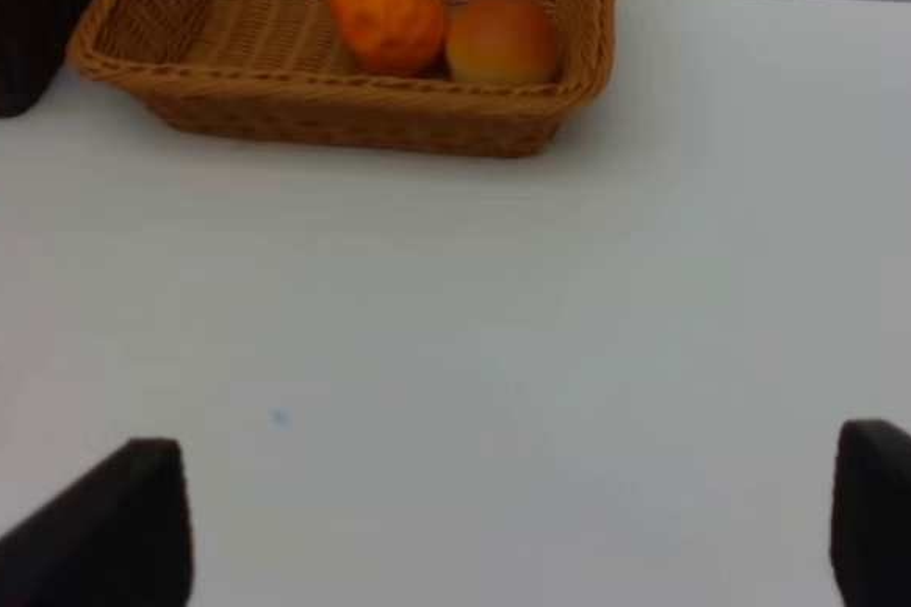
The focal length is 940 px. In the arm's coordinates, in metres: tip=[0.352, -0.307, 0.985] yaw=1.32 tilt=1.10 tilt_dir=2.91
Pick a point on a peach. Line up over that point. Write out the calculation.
Peach: pixel (500, 36)
Going straight down, the gripper lands: below the image
Error right in the image ≈ 0.002 m
Error up in the image ≈ 0.345 m
Image right, in the arm's axes = (cos(yaw), sin(yaw)) = (cos(1.32), sin(1.32)) = (0.248, 0.969)
Image up, in the arm's axes = (-sin(yaw), cos(yaw)) = (-0.969, 0.248)
Move = error right * image right + error up * image up = 0.002 * (0.248, 0.969) + 0.345 * (-0.969, 0.248) = (-0.334, 0.087) m
New position = tip + move = (0.352, -0.307) + (-0.334, 0.087) = (0.018, -0.220) m
Distance to move = sqrt((-0.334)^2 + 0.087^2) = 0.345 m
Already lined up (within 0.02 m)? 0.345 >= 0.02, so no
